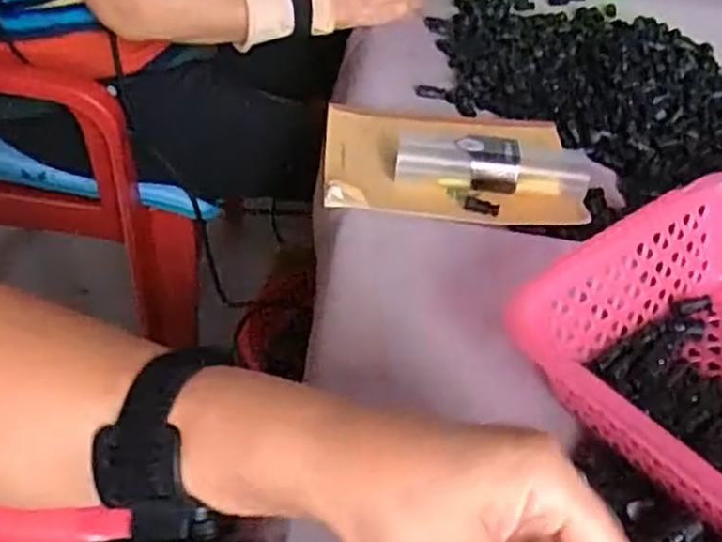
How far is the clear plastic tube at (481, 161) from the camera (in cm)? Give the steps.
Endpoints: (396, 152), (592, 175)
True span ≈ 15.8 cm
Apparent span = √((592 − 396)² + (175 − 152)²) = 197 px
Focal length ≈ 750 px
Depth = focal length × true span / apparent span = 750 × 15.8 / 197 = 60.2 cm
